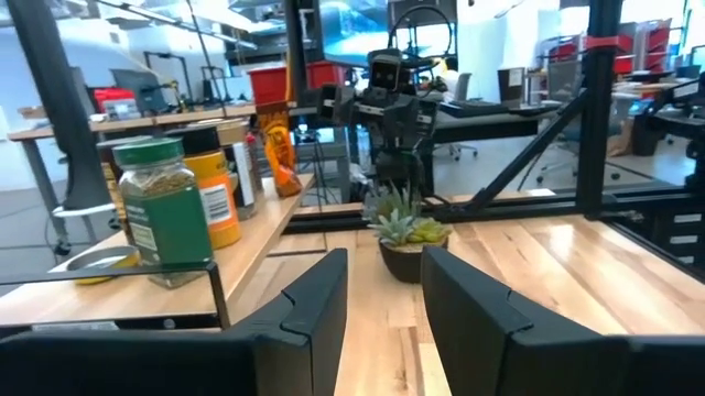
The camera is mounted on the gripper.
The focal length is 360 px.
Input: What's the z-distance of the green-lidded jar at (158,180) from the camera? Roughly is fine. Spell it out.
Output: Twenty-five centimetres.
Input: Measure longest side of the green-lidded jar at (158,180). Roughly is fine. Spell it out.
Output: Nine centimetres.
